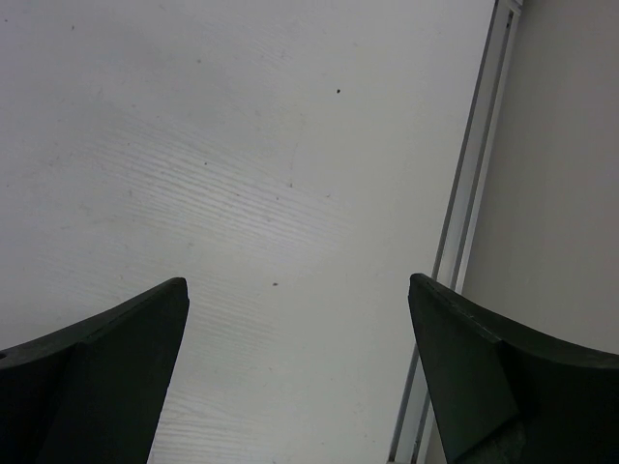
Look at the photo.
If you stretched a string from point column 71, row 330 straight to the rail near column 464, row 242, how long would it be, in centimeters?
~41.8 centimeters

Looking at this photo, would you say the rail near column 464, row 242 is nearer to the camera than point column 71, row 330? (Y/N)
N

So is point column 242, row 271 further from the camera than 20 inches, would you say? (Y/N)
N

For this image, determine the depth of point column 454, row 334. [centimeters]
10.2 centimeters from the camera.

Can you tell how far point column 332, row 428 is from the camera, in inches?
I'd estimate 13.3 inches.

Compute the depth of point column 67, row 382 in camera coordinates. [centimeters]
Close to 7.6 centimeters.

